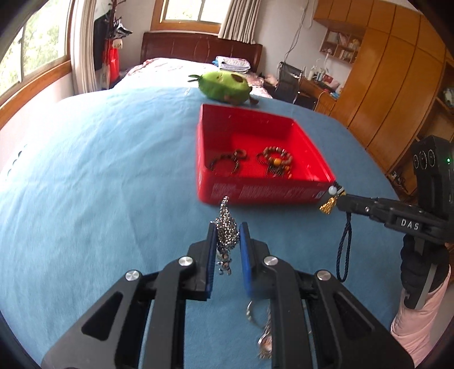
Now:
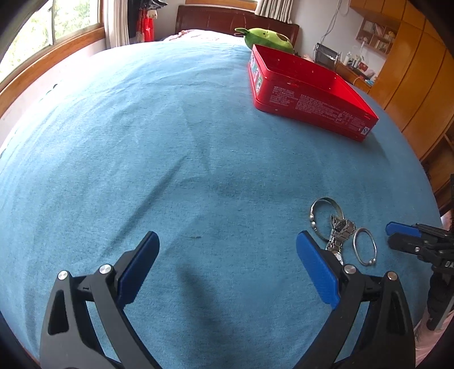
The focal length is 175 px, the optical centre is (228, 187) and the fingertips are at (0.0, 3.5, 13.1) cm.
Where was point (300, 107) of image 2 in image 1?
[243, 196]
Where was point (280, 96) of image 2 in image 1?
[221, 191]
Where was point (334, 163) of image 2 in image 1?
[278, 250]
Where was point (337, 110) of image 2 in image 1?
[285, 188]
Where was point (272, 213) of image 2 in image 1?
[214, 316]
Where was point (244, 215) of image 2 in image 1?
[190, 320]
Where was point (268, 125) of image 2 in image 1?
[211, 223]
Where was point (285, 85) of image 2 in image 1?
[226, 181]
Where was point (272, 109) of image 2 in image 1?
[215, 201]
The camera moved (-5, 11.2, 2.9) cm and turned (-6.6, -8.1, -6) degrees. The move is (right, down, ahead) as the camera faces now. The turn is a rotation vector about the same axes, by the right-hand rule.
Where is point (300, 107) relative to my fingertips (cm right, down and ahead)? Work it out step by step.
Same point in image 1: (243, 196)
Lens distortion: too large to triangulate
Depth by eye ≈ 23.6 cm
Right of the camera ≈ 11.2 cm
Down from the camera ≈ -12.4 cm
From the fingertips = (right, down, depth) - fingertips = (11.2, -12.4, 23.6) - (0.0, 3.5, 13.1) = (11.2, -15.9, 10.5) cm
Between the fingers? no
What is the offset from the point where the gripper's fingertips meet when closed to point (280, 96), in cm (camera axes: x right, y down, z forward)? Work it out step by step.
Same point in image 1: (221, 191)
Lens distortion: too large to triangulate
Depth by eye ≈ 22.6 cm
Right of the camera ≈ 7.7 cm
Down from the camera ≈ -13.3 cm
From the fingertips = (right, down, depth) - fingertips = (7.7, -13.3, 22.6) - (0.0, 3.5, 13.1) = (7.7, -16.8, 9.5) cm
Between the fingers? no
